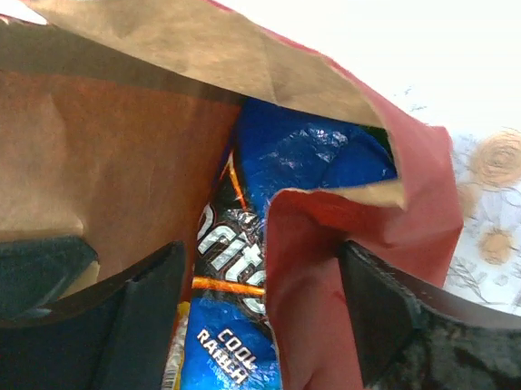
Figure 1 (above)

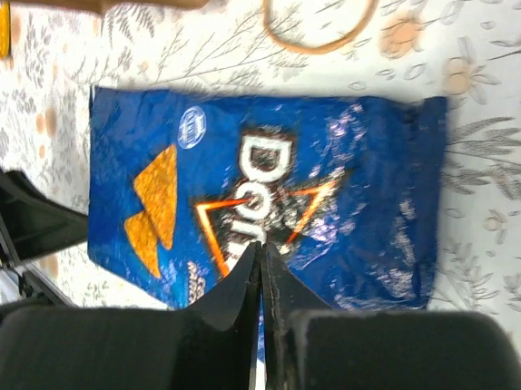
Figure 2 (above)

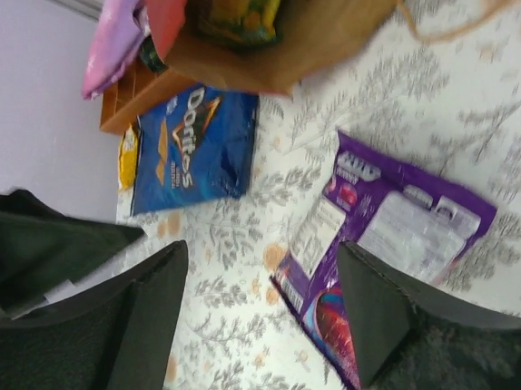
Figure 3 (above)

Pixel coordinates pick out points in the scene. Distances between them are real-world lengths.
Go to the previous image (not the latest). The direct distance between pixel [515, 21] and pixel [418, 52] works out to 40mm.
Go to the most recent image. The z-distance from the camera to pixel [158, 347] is 108mm.
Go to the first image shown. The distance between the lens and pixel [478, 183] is 232mm.
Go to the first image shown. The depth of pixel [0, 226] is 126mm.
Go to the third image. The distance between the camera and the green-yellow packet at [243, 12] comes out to 398mm.
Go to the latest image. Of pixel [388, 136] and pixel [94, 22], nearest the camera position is pixel [388, 136].
